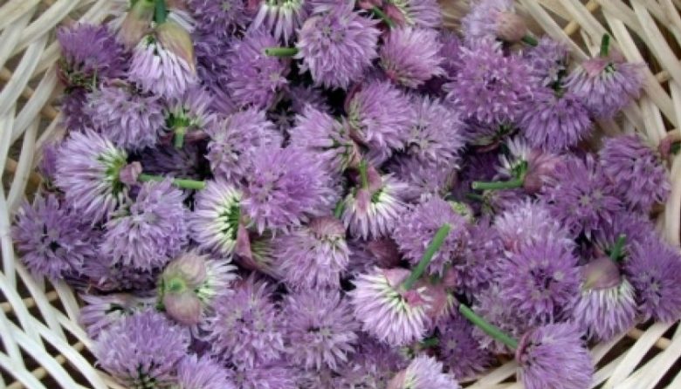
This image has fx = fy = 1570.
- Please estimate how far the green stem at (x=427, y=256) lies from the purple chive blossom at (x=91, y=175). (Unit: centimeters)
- 10.8 cm
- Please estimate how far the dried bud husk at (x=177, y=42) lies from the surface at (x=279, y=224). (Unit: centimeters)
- 6.6 cm
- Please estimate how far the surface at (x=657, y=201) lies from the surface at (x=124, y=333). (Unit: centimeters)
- 18.2 cm
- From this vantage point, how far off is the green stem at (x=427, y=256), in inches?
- 19.3 in
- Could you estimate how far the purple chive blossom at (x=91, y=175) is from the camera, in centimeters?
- 49.4 cm
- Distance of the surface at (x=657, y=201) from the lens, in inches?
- 20.7 in
